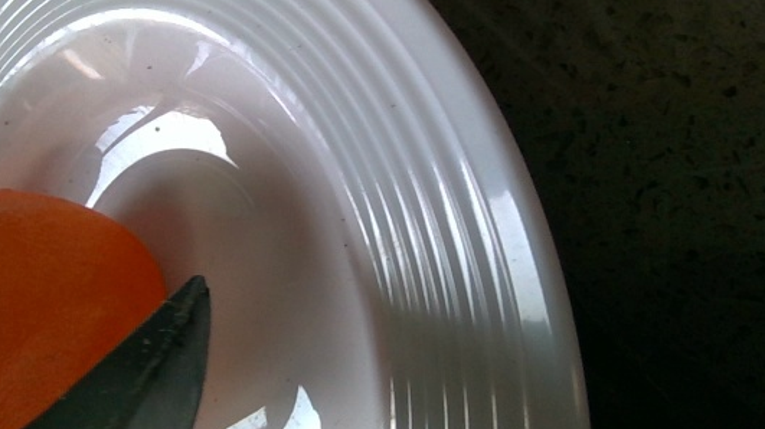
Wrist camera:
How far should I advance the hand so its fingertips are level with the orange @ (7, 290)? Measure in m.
0.009 meters.
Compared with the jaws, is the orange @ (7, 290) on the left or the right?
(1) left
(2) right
1
